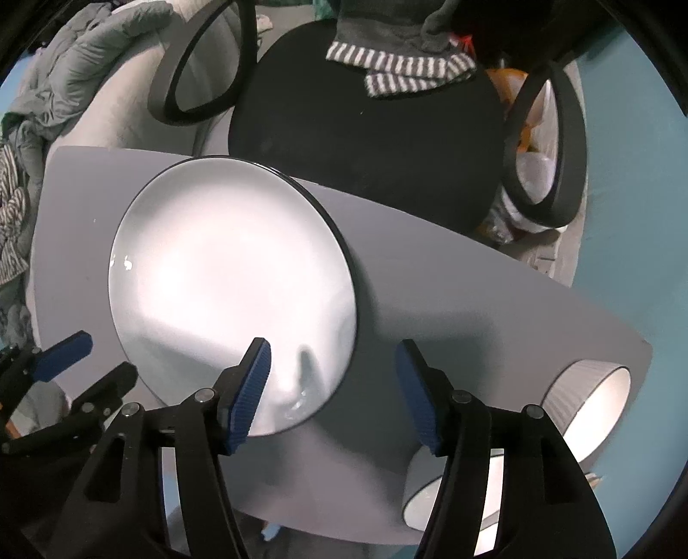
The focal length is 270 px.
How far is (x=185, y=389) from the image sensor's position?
15.9cm

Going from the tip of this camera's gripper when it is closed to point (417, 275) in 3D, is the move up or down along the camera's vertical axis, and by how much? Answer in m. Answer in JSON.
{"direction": "up", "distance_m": 0.038}

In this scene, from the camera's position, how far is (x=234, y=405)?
2.81 inches

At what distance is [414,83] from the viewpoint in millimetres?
335

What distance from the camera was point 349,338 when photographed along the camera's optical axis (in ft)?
0.443

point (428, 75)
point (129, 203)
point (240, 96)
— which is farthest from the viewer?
point (240, 96)

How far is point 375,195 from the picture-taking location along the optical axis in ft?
1.268

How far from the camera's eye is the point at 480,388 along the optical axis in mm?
179

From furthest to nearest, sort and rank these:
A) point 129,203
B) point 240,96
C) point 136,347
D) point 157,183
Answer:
point 240,96 → point 129,203 → point 136,347 → point 157,183

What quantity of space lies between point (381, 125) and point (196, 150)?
30.92 inches

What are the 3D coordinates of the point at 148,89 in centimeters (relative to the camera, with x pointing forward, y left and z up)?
(45.6, 51.5, 52.5)

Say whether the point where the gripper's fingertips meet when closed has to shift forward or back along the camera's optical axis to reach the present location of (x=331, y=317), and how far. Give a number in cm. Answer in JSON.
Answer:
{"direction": "forward", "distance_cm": 2.1}

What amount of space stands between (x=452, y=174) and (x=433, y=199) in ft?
0.180

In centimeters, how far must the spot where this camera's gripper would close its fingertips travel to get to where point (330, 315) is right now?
2.7

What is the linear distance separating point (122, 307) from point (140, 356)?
0.127ft

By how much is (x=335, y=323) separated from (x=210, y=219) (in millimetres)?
104

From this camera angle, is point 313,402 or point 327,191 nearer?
point 313,402

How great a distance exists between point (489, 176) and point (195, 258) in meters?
0.426

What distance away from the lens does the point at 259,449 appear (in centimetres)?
20.5

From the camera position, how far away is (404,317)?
175 millimetres

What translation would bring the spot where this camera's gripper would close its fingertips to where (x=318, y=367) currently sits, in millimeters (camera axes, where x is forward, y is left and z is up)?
(25, 11, -17)

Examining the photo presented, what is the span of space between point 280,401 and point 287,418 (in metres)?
0.017

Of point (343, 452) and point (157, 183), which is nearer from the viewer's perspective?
point (157, 183)

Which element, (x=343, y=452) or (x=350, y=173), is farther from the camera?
(x=350, y=173)

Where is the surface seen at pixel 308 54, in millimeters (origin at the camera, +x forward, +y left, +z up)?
(347, 46, 398)

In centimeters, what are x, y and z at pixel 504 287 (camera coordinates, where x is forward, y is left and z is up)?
(16.6, -12.4, -0.6)

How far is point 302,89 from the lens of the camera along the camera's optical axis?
1.182 feet
